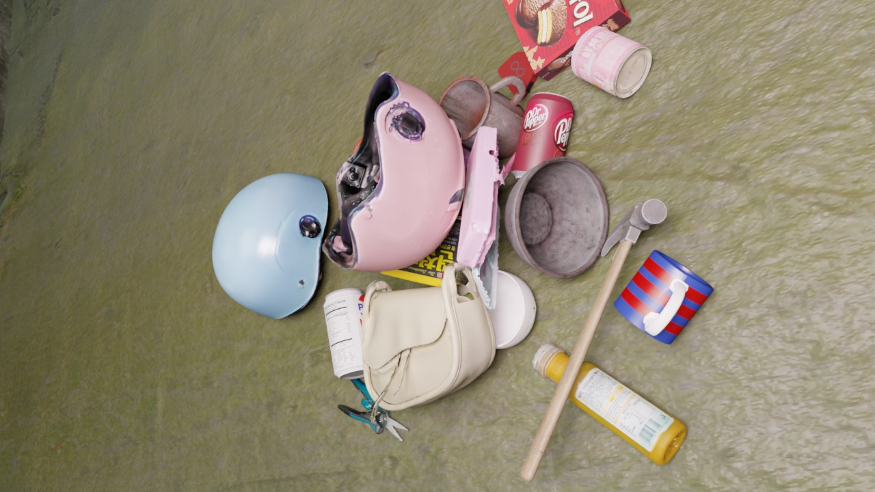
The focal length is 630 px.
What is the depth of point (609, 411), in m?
0.70
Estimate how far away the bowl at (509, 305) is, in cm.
83.6
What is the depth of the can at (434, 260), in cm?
90.2
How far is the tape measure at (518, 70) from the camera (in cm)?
89.6
